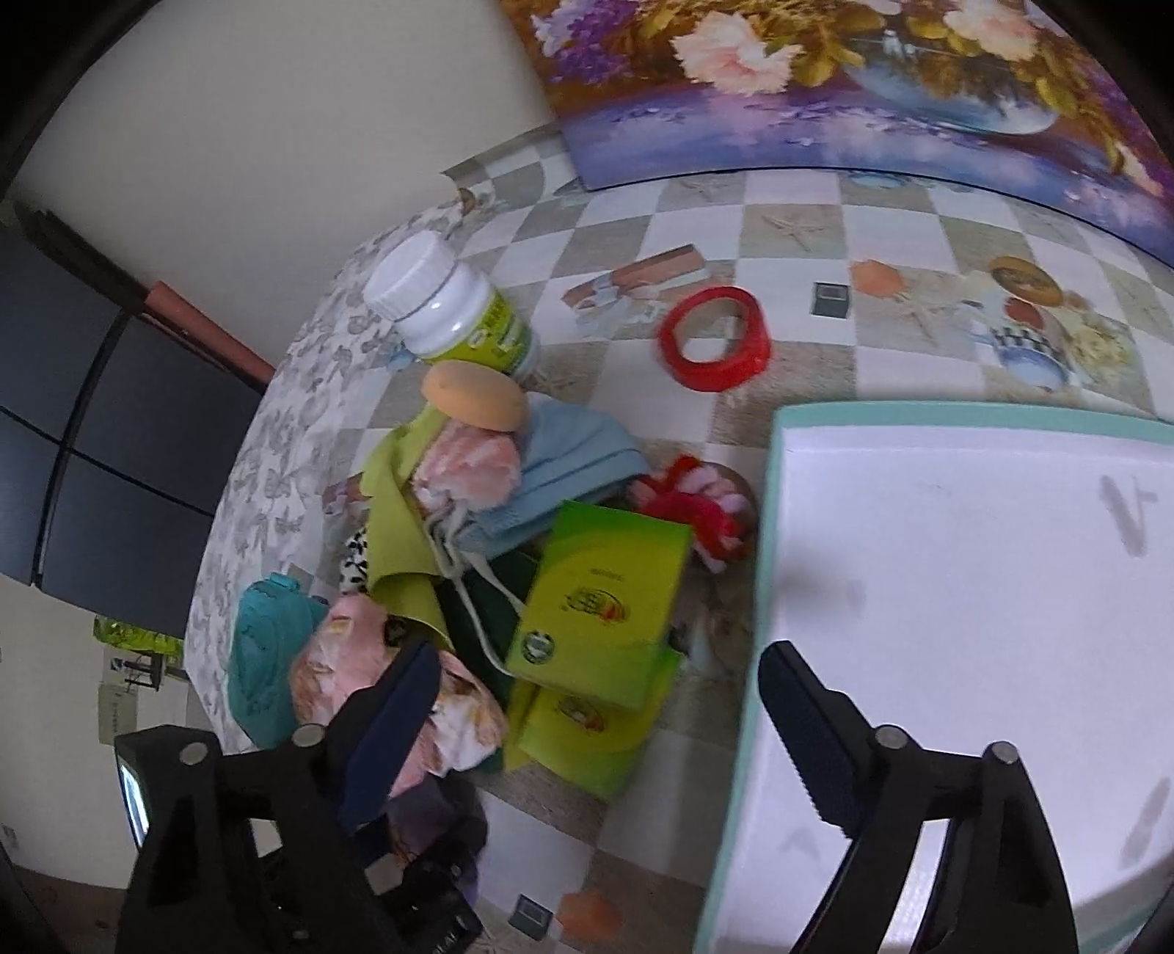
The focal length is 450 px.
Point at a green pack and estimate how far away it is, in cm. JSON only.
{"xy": [593, 624], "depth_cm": 13.8}
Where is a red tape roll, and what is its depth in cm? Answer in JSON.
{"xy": [727, 372], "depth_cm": 18.8}
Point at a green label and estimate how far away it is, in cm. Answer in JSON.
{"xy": [499, 343], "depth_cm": 22.4}
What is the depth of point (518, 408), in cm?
19.6
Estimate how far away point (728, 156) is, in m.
0.241
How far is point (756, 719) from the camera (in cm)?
12.6
